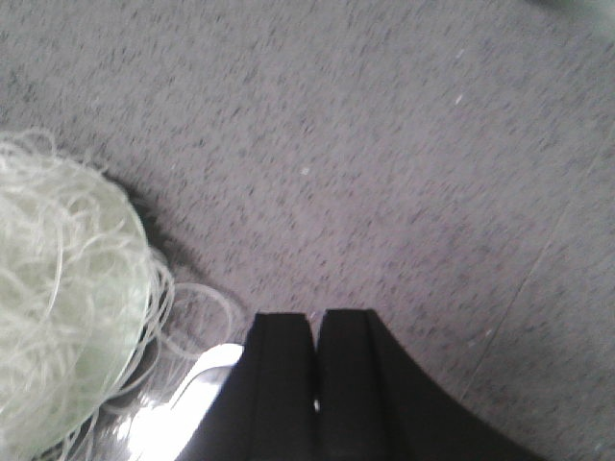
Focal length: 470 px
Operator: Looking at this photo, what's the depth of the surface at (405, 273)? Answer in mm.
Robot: about 299 mm
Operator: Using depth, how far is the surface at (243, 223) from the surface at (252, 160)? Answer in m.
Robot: about 0.046 m
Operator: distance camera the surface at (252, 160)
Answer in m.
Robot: about 0.328 m
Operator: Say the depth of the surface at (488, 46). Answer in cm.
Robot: about 35.0 cm
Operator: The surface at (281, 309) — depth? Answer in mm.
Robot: about 294 mm
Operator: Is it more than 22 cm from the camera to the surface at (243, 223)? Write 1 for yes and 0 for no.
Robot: 1
